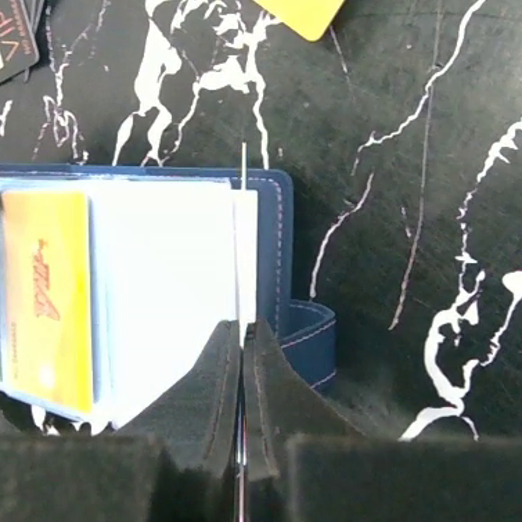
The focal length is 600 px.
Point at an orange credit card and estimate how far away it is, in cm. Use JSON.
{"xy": [47, 367], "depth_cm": 24.4}
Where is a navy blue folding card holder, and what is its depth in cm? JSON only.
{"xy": [299, 319], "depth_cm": 19.1}
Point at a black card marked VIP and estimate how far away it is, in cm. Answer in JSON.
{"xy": [2, 35], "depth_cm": 24.9}
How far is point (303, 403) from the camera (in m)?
0.093
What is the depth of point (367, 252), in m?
0.186
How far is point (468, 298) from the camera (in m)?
0.172
